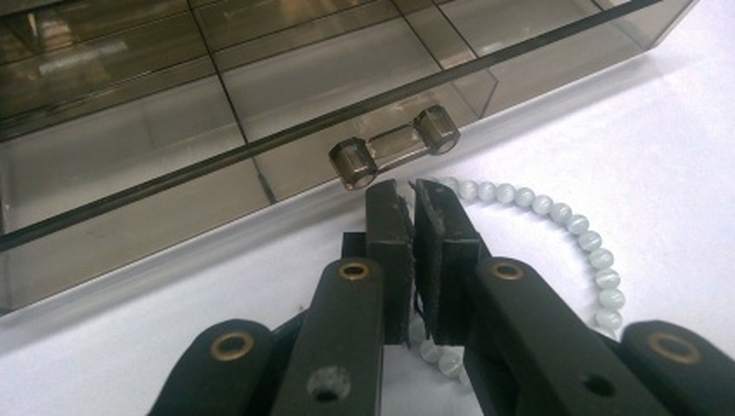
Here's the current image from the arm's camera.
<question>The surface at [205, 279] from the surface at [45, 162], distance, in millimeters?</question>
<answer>68 millimeters</answer>
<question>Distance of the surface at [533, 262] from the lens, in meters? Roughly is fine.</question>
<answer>0.11 meters</answer>
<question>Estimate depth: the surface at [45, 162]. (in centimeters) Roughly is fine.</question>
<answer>12 centimeters</answer>
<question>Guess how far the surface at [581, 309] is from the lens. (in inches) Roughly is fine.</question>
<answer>4 inches</answer>
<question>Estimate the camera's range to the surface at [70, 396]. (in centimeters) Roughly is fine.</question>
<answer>9 centimeters</answer>
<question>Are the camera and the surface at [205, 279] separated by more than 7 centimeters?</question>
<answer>yep</answer>
